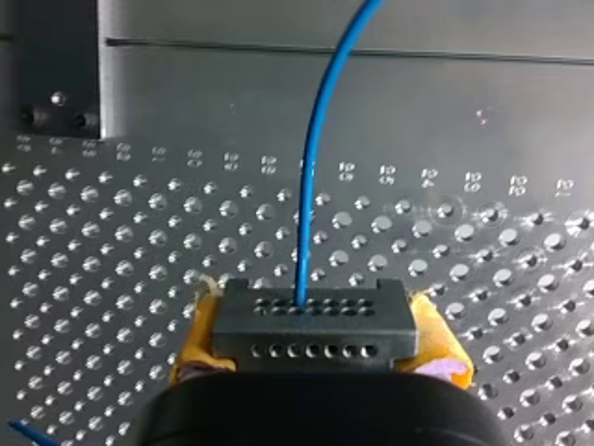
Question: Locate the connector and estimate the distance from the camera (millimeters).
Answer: [314, 322], 112 mm

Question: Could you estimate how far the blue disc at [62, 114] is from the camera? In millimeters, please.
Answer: I can't spot any blue disc.

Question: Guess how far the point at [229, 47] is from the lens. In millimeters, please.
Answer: In this image, the depth of the point at [229, 47] is roughly 277 mm.

